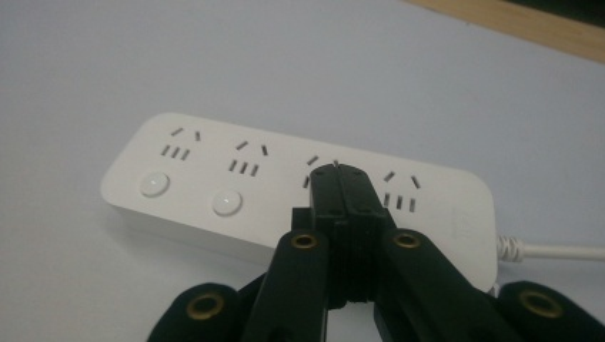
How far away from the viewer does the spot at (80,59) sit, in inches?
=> 10.8 inches.
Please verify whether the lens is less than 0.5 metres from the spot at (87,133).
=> Yes.
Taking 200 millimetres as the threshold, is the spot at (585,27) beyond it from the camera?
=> Yes.
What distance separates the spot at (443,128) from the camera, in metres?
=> 0.220 metres.
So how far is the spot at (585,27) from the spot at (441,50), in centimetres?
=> 16.4 centimetres.
